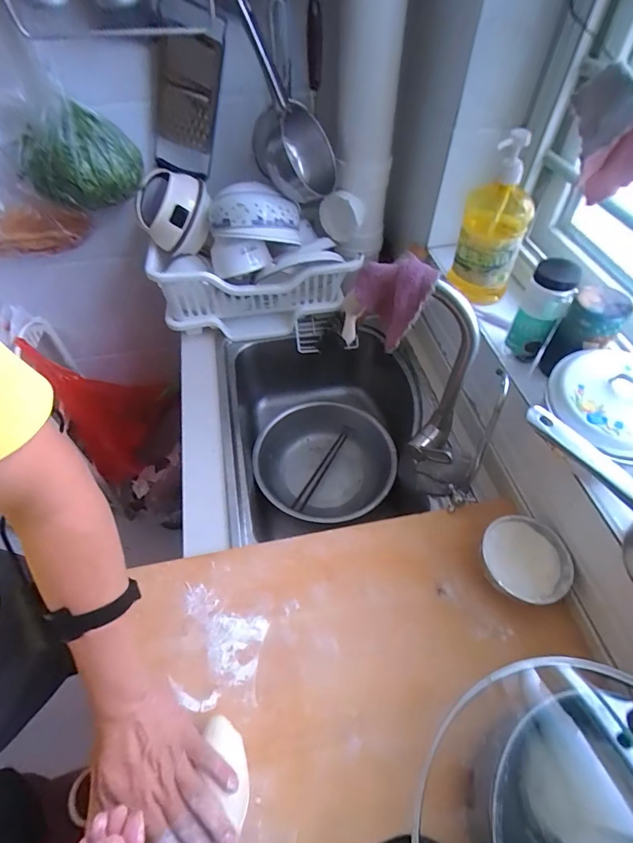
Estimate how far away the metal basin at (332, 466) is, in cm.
92.2
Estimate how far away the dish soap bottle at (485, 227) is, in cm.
65.2
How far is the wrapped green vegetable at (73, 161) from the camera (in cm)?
75.7
